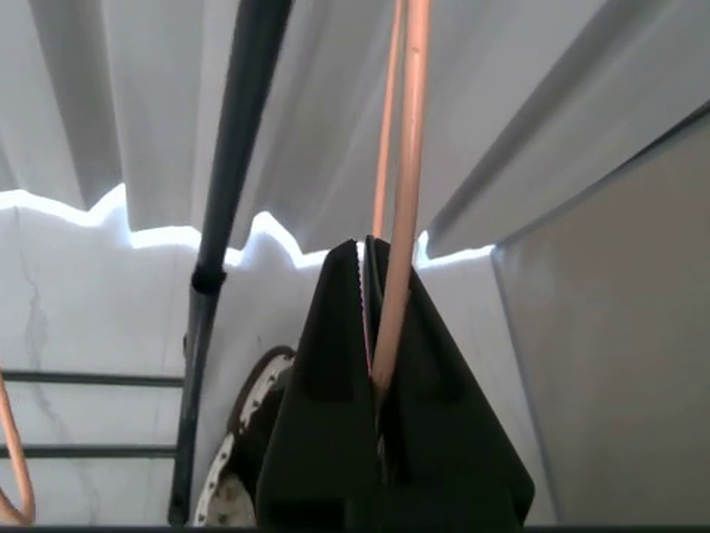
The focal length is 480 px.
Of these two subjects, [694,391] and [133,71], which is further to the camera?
[694,391]

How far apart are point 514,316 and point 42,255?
1.26 metres

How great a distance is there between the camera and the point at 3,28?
64.3 cm

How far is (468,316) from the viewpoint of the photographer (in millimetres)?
1390

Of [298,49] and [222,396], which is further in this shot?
[222,396]

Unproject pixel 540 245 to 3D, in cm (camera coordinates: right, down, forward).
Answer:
(51.4, -6.1, 137.3)

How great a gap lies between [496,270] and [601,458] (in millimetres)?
581

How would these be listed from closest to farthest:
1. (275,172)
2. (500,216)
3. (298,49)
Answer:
(298,49), (275,172), (500,216)

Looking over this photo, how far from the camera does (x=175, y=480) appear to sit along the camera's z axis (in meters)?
0.94

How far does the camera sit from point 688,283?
40.58 inches

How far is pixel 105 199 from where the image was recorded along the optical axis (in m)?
1.12

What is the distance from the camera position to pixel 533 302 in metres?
1.39

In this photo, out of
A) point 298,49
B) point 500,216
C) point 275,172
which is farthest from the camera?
point 500,216

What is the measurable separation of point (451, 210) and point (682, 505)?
779 millimetres

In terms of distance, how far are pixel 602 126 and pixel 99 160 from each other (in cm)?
102.7

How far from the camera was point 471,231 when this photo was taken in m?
1.33

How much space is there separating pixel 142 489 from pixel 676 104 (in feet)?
4.26

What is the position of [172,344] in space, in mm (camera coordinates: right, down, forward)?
(-416, 176, 1060)

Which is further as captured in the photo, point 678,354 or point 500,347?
point 500,347

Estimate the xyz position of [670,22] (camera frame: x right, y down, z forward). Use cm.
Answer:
(50.4, -39.0, 79.4)

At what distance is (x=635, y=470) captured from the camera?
1.08m

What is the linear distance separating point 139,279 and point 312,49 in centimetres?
67.2

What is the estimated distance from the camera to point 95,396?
96.0 centimetres
